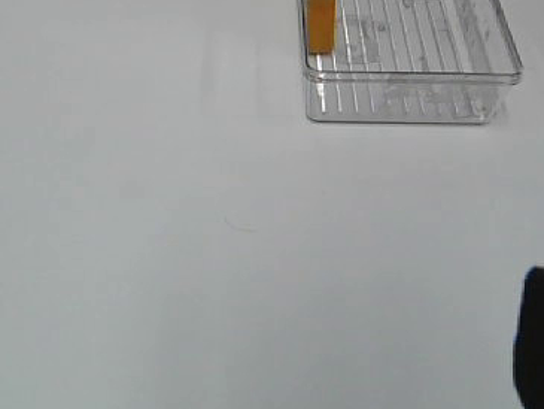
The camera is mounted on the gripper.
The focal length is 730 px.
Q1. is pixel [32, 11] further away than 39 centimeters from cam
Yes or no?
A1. yes

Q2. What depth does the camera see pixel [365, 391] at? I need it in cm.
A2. About 37.4 centimeters.

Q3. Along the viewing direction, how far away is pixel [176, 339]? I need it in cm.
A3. Close to 38.4 centimeters.

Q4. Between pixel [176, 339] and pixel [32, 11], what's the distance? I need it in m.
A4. Around 0.282 meters, point to point.

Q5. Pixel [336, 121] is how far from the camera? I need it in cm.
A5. It's 47.9 centimeters away.

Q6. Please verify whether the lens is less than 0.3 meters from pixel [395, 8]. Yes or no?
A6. no

